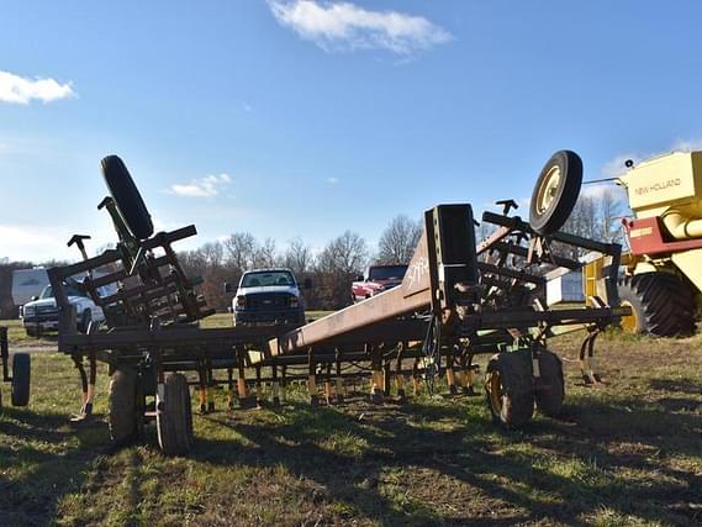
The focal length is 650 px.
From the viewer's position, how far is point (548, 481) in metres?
4.44

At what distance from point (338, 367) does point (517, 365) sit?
71.9 inches

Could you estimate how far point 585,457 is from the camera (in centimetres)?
500

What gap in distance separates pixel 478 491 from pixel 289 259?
199 ft

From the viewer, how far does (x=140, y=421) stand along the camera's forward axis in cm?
570

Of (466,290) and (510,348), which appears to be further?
(510,348)

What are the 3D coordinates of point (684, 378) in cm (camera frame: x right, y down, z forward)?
(404, 139, 806)

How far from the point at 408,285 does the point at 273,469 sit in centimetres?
186

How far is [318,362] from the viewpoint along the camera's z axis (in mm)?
6541

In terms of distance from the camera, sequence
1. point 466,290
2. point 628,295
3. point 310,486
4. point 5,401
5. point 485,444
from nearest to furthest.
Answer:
1. point 466,290
2. point 310,486
3. point 485,444
4. point 5,401
5. point 628,295

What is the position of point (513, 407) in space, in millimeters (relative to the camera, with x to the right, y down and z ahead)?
(1398, 1241, 5663)

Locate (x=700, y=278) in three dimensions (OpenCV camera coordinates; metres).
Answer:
(5.65, 0.24, 10.74)

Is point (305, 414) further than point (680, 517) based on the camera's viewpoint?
Yes

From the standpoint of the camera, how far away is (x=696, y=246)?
10.6 metres

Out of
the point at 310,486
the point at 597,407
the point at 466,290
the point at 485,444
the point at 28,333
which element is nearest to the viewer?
the point at 466,290

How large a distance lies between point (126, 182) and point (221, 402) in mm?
2811

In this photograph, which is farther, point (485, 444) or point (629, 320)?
point (629, 320)

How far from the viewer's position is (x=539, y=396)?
6.17m

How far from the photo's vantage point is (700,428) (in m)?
5.73

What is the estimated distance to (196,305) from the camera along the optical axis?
23.9 ft

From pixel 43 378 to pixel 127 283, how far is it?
144 inches

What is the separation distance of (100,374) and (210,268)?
1898 inches

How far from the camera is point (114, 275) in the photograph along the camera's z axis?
645 centimetres
